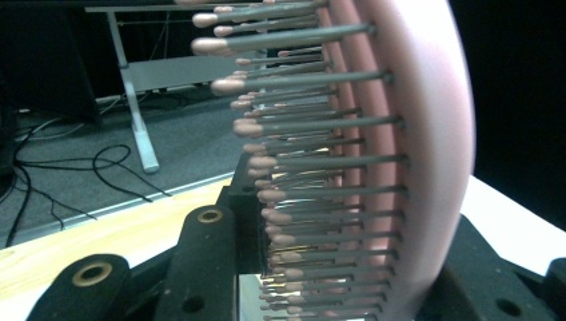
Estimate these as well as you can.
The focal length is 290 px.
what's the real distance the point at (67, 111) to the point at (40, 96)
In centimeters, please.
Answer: 14.7 centimeters.
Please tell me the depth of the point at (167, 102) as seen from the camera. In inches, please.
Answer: 75.8 inches.
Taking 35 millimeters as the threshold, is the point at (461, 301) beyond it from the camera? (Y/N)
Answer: Y.
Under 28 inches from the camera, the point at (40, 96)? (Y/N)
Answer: N.
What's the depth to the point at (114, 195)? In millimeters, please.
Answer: 1242 millimeters.
